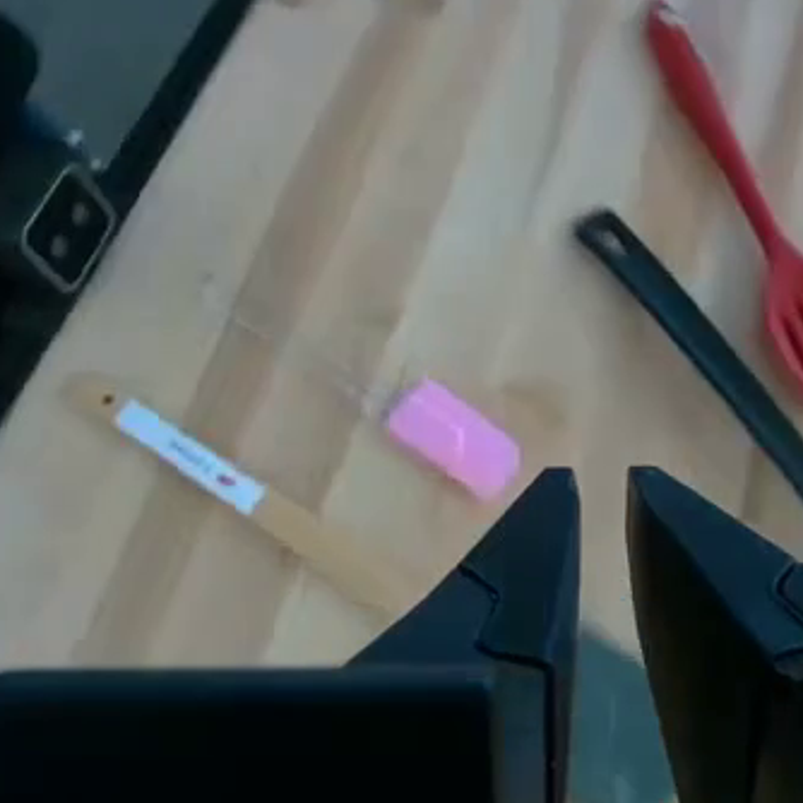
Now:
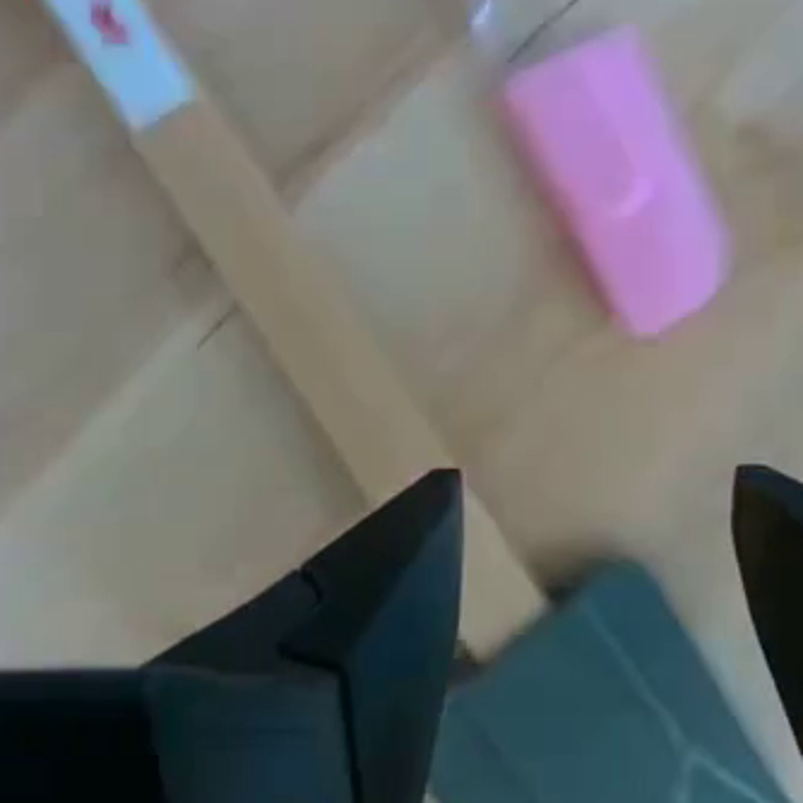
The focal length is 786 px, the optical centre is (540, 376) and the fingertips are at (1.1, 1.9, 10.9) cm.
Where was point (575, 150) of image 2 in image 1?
[426, 436]
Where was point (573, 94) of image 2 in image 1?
[415, 415]
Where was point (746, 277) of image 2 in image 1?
[534, 452]
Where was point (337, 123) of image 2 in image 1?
[323, 474]
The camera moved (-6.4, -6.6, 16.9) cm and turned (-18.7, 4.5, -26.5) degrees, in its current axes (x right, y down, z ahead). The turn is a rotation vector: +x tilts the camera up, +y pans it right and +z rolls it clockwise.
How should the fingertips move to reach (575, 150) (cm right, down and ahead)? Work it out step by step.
Same point in image 1: (426, 436)
Lens distortion: small
Without the rotation = (426, 436) rotated by (18.7, -4.5, 26.5) degrees = (403, 107)
Disparity in x = 403 - 575 = -172 px
Pixels from centre = 403 - 540 = -137 px
Depth = (focal length · move right - pixels from centre · move ahead) / disparity = (786 · (-6.4) - (-137) · 16.9) / (-172) = (-5030.4 - (-2315.3)) / (-172) = -2715.1 / (-172) = 15.8 cm
Right of the camera = (x - centre x) · depth / focal length = (575 - 540) · 15.8 / 786 = 0.7 cm
Down from the camera = (y - centre y) · depth / focal length = (150 - 376) · 15.8 / 786 = -4.5 cm
Offset = (right, down, depth) - fingertips = (0.7, -4.5, 15.8) - (1.1, 1.9, 10.9) = (-0.4, -6.4, 4.9) cm
Is that point where the fingertips would close? no
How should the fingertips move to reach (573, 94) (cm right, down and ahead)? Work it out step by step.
Same point in image 1: (415, 415)
Lens distortion: small
Without the rotation = (415, 415) rotated by (18.7, -4.5, 26.5) degrees = (401, 80)
Disparity in x = 401 - 573 = -172 px
Pixels from centre = 401 - 540 = -139 px
Depth = (focal length · move right - pixels from centre · move ahead) / disparity = (786 · (-6.4) - (-139) · 16.9) / (-172) = (-5030.4 - (-2349.1)) / (-172) = -2681.3 / (-172) = 15.6 cm
Right of the camera = (x - centre x) · depth / focal length = (573 - 540) · 15.6 / 786 = 0.7 cm
Down from the camera = (y - centre y) · depth / focal length = (94 - 376) · 15.6 / 786 = -5.6 cm
Offset = (right, down, depth) - fingertips = (0.7, -5.6, 15.6) - (1.1, 1.9, 10.9) = (-0.4, -7.5, 4.7) cm
Is that point where the fingertips would close? no
